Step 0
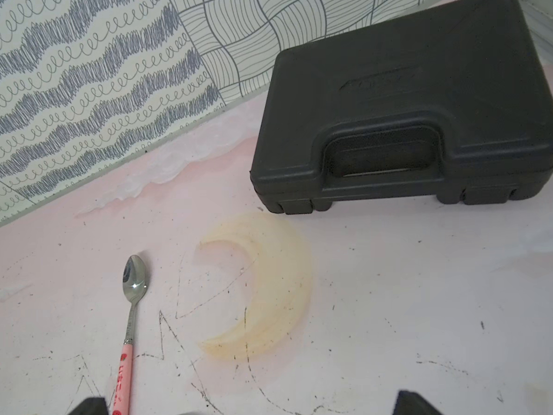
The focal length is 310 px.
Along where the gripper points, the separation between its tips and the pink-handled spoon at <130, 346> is 183 mm.
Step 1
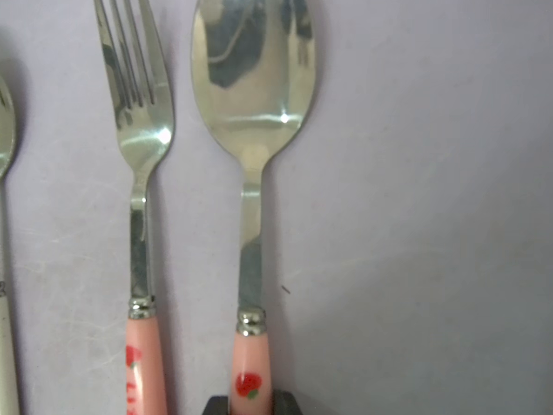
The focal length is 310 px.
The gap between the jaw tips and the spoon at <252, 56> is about 98 mm.
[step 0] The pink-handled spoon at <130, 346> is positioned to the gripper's left.
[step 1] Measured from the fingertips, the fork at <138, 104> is 100 mm away.
